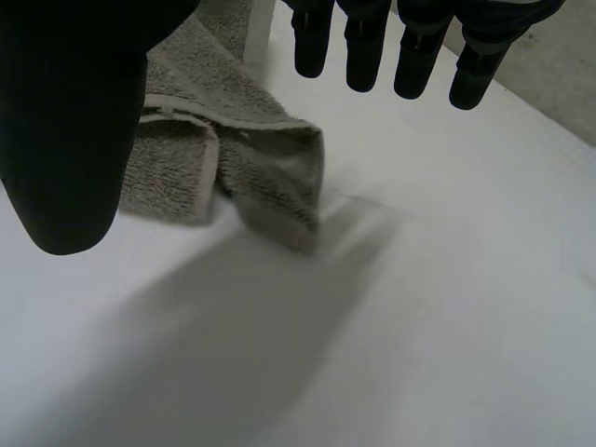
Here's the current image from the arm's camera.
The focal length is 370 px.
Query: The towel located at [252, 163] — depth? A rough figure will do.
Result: ~0.23 m
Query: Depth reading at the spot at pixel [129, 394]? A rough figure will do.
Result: ~0.14 m
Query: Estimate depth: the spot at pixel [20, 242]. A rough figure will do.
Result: ~0.17 m
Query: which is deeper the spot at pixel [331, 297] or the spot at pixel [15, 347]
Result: the spot at pixel [331, 297]
